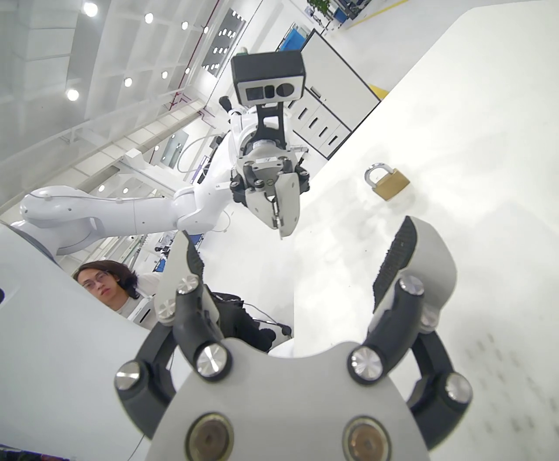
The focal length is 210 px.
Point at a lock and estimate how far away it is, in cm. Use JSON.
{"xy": [386, 182], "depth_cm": 30.3}
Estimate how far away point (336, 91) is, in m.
1.99
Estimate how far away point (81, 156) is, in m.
3.80
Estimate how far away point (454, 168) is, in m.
0.25
